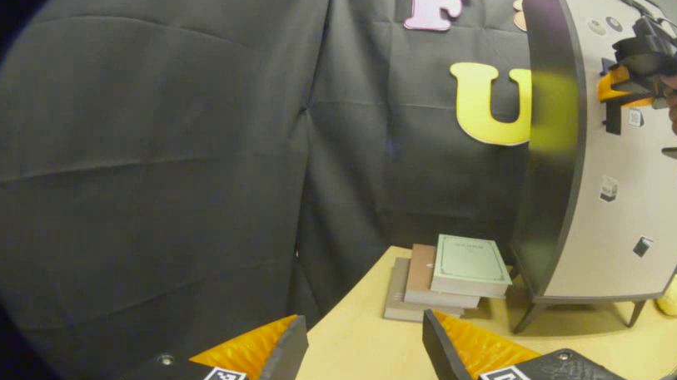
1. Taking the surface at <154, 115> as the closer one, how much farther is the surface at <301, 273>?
Approximately 54.1 cm
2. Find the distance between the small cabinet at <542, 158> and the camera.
Approximately 47.9 cm
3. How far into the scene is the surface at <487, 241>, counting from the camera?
Approximately 70.8 cm
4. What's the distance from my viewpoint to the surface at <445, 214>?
Approximately 89.0 cm
